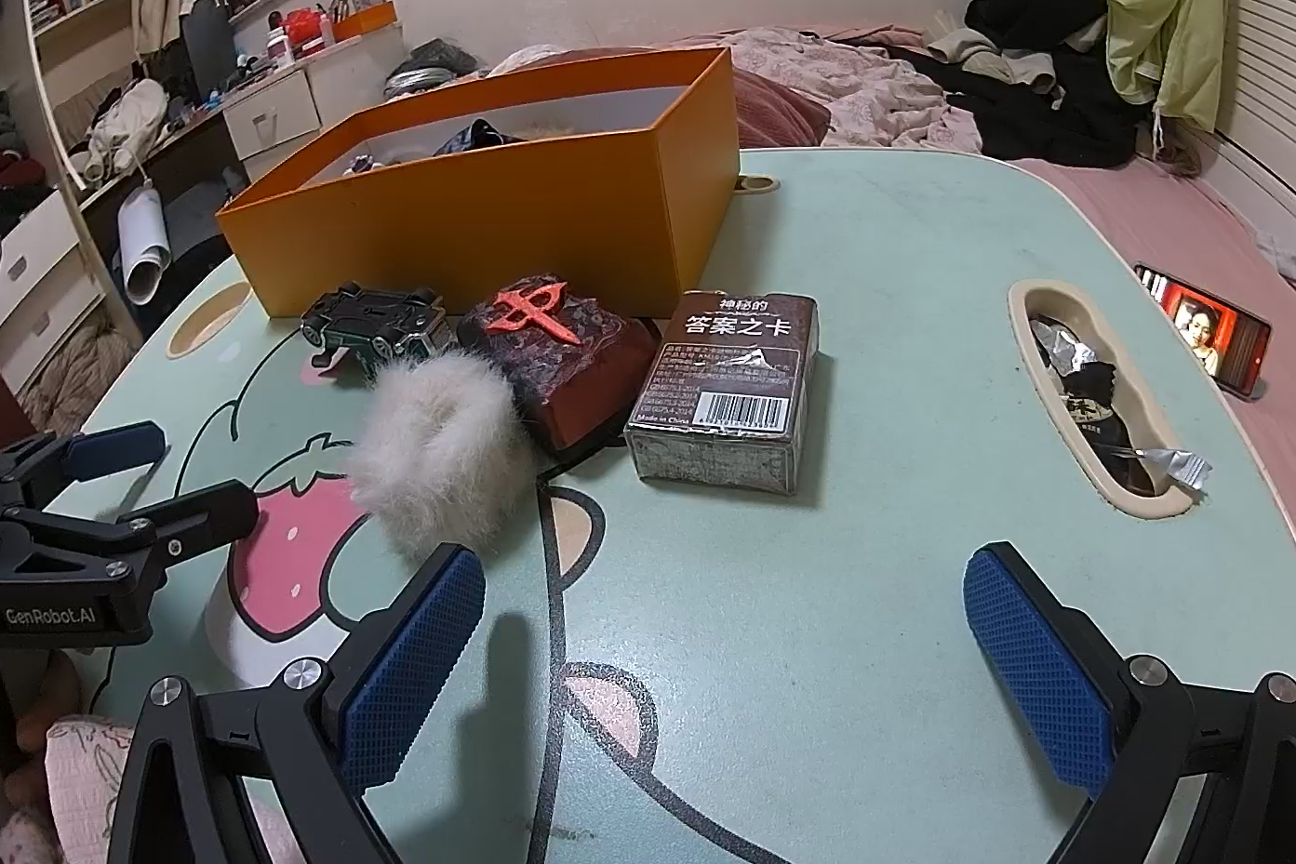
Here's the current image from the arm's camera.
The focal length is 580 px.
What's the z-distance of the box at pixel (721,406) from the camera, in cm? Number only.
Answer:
13.2
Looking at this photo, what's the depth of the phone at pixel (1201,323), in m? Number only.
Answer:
0.370
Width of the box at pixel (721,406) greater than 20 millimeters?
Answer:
Yes.
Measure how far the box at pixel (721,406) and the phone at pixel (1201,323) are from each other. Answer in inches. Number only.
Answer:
19.1
